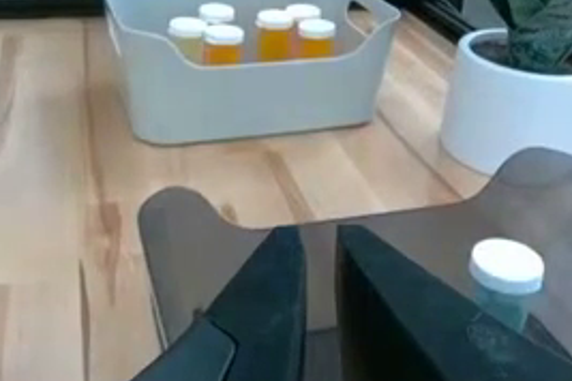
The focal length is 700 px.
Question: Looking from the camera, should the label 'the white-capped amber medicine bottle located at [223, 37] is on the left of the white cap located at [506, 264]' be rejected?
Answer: no

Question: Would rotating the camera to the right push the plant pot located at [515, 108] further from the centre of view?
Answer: no

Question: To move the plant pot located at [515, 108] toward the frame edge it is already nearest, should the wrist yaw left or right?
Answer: left

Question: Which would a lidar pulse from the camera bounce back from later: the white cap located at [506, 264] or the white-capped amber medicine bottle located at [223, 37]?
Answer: the white-capped amber medicine bottle

